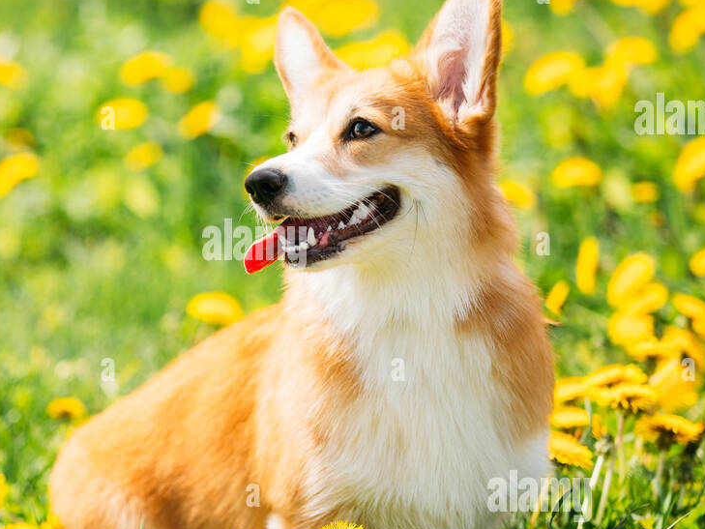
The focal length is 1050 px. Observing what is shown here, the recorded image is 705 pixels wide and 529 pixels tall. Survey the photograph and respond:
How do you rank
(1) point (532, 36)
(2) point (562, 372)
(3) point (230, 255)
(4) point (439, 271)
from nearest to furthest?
1. (4) point (439, 271)
2. (2) point (562, 372)
3. (3) point (230, 255)
4. (1) point (532, 36)

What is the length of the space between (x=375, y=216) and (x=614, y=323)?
119 centimetres

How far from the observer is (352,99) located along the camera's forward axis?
2.64 m

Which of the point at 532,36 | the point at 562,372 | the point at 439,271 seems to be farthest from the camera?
the point at 532,36

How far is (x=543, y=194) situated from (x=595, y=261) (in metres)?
0.80

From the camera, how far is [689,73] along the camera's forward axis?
4892mm

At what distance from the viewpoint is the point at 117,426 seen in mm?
2922

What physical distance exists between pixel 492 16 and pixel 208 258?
2385mm

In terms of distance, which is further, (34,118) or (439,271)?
(34,118)

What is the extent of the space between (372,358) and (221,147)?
102 inches

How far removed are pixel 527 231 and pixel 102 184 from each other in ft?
6.63

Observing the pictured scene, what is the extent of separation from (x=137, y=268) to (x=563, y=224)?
1851 millimetres

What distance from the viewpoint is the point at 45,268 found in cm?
473

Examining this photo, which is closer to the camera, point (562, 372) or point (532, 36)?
point (562, 372)

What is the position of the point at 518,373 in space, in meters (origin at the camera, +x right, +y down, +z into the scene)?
(0.41, 0.27, 2.62)

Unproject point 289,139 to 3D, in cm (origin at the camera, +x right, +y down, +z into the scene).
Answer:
(-17, -34, 289)

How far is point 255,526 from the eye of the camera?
2730 mm

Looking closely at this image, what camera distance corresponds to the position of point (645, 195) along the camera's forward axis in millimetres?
4219

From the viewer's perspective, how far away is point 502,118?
510cm

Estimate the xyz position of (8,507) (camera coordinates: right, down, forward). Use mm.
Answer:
(-1066, 753, 3150)

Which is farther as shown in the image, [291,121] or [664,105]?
[664,105]

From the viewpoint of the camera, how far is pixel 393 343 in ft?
8.47

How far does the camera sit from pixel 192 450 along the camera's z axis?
2.82 m
